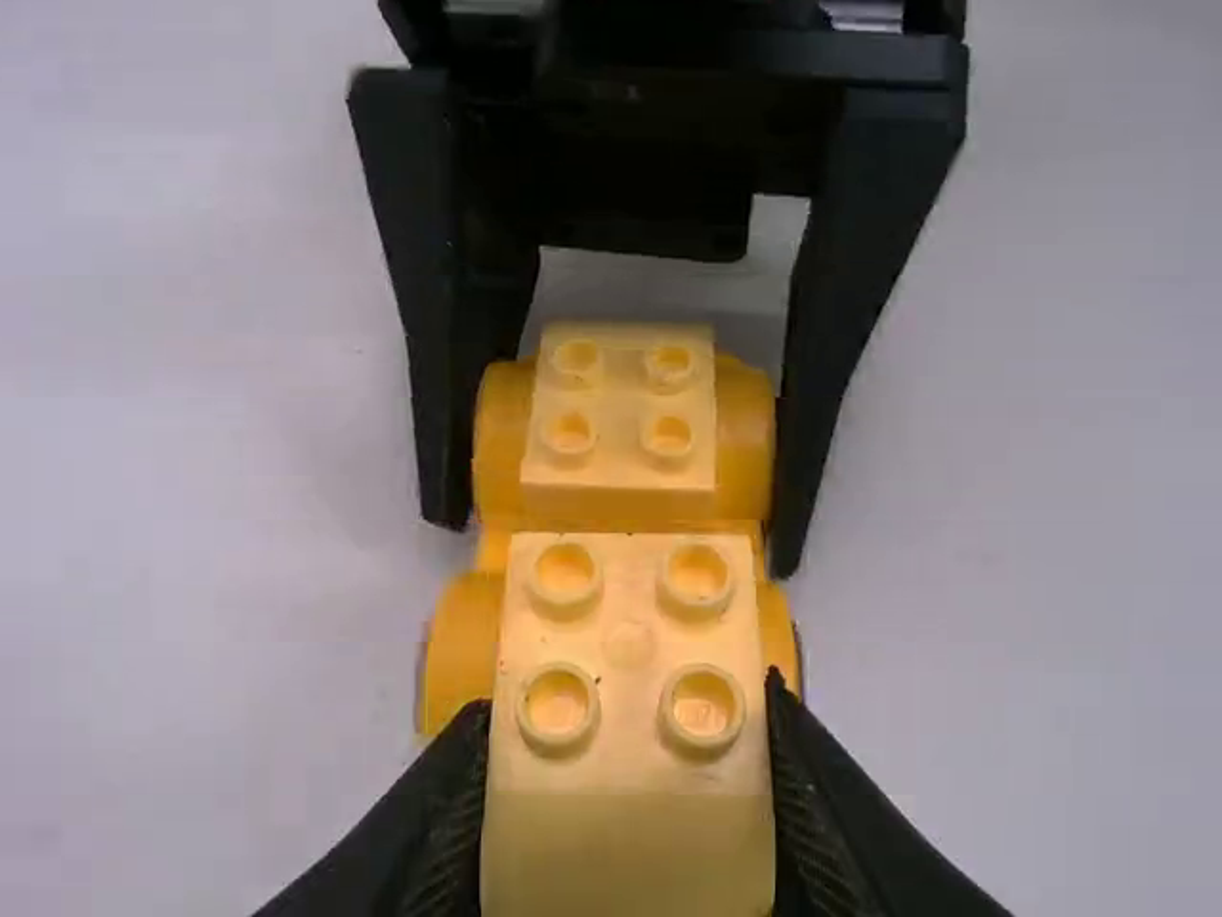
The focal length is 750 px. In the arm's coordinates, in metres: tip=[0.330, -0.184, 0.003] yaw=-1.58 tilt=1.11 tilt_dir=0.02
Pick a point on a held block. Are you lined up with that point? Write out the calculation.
Held block: at (625, 763)
Where the gripper would land if lowered straight down: (631, 736)
Gap right in the picture ≈ 0.000 m
Gap up in the picture ≈ -0.006 m
Picture right, in the arm's axes = (cos(yaw), sin(yaw)) = (cos(-1.58), sin(-1.58)) = (-0.009, -1.000)
Picture up, in the arm's axes = (-sin(yaw), cos(yaw)) = (1.000, -0.009)
Move = gap right × picture right + gap up × picture up = 0.000 × (-0.009, -1.000) + (-0.006) × (1.000, -0.009) = (-0.006, 0.000) m
New position = tip + move = (0.330, -0.184) + (-0.006, 0.000) = (0.324, -0.184) m
Length of the move = √((-0.006)² + 0.000²) = 0.006 m
Lined up (within 0.02 m)? 0.006 < 0.02, so yes
